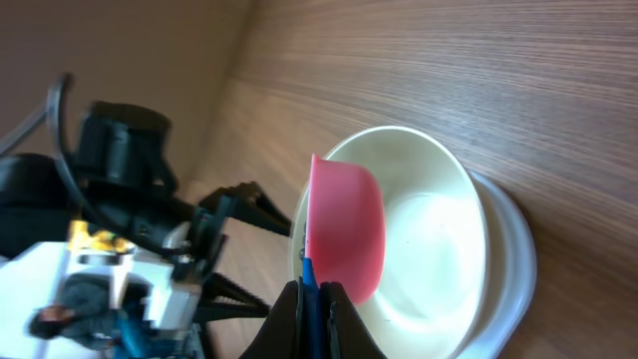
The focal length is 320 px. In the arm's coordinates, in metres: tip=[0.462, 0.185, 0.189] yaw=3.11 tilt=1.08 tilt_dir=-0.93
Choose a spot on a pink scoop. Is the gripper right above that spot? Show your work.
Pink scoop: pixel (344, 224)
Spot straight below the gripper: (527, 295)
Gap right in the picture ≈ -0.014 m
Gap up in the picture ≈ 0.028 m
Picture right, in the arm's axes = (cos(yaw), sin(yaw)) = (cos(3.11), sin(3.11)) = (-1.000, 0.032)
Picture up, in the arm's axes = (-sin(yaw), cos(yaw)) = (-0.032, -1.000)
Move = gap right · picture right + gap up · picture up = -0.014 · (-1.000, 0.032) + 0.028 · (-0.032, -1.000) = (0.013, -0.028) m
Goal = tip + move = (0.462, 0.185) + (0.013, -0.028) = (0.475, 0.157) m
Length of the move = √(0.013² + (-0.028)²) = 0.031 m
Lined up (within 0.02 m)? 0.031 ≥ 0.02, so no
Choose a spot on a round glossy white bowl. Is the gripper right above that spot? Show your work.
Round glossy white bowl: pixel (420, 310)
Spot straight below the gripper: (527, 295)
Gap right in the picture ≈ -0.070 m
Gap up in the picture ≈ -0.011 m
Picture right, in the arm's axes = (cos(yaw), sin(yaw)) = (cos(3.11), sin(3.11)) = (-1.000, 0.032)
Picture up, in the arm's axes = (-sin(yaw), cos(yaw)) = (-0.032, -1.000)
Move = gap right · picture right + gap up · picture up = -0.070 · (-1.000, 0.032) + (-0.011) · (-0.032, -1.000) = (0.070, 0.009) m
Goal = tip + move = (0.462, 0.185) + (0.070, 0.009) = (0.532, 0.194) m
Length of the move = √(0.070² + 0.009²) = 0.071 m
Lined up (within 0.02 m)? 0.071 ≥ 0.02, so no
